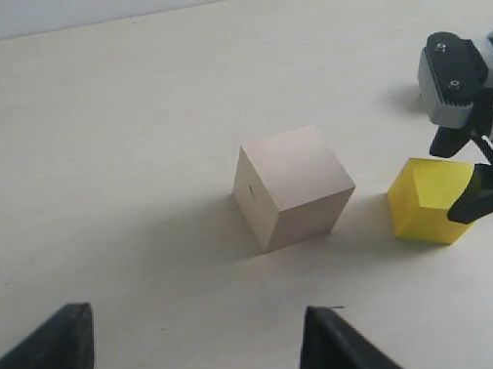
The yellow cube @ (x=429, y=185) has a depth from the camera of 458 millimetres.
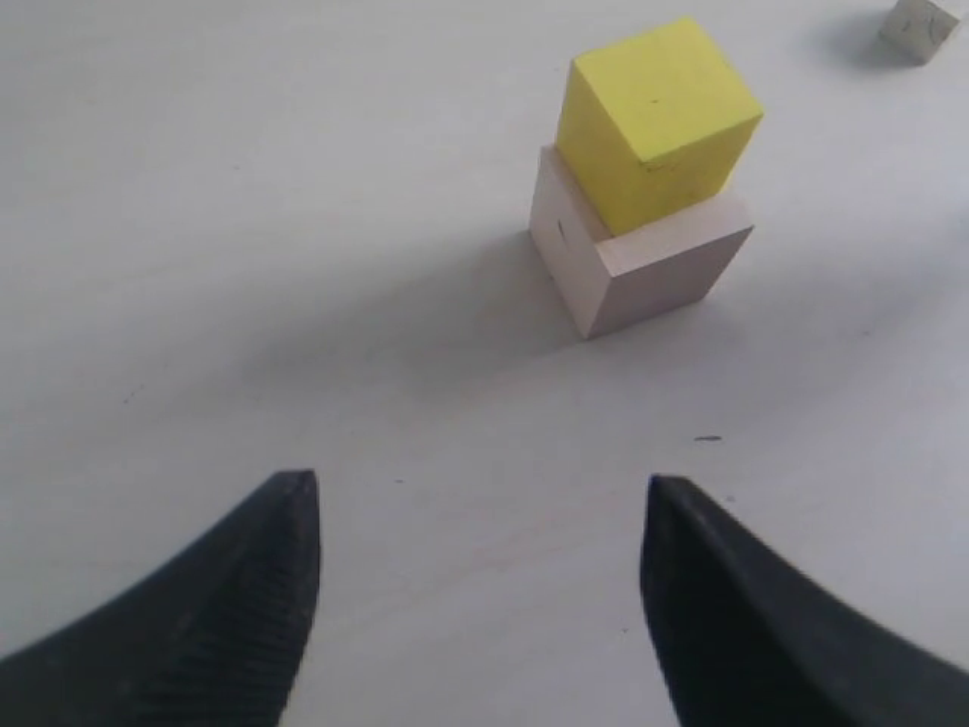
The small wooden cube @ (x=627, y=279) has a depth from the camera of 355 millimetres.
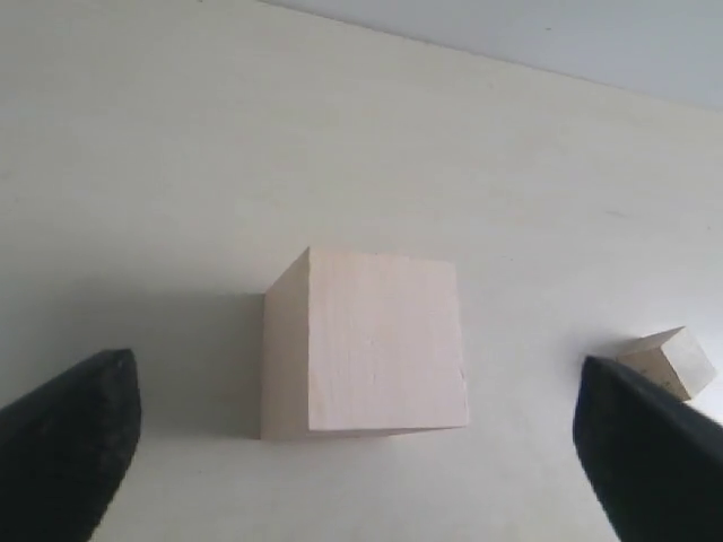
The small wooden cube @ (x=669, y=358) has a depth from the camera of 385 millimetres.
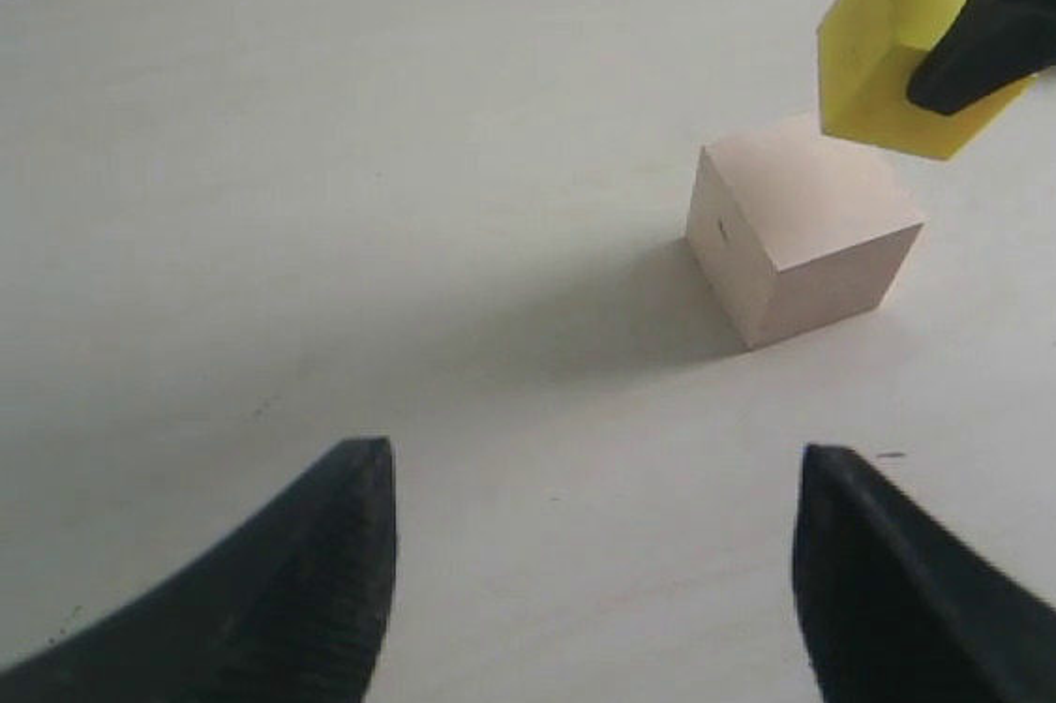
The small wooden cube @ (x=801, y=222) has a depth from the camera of 426 millimetres.
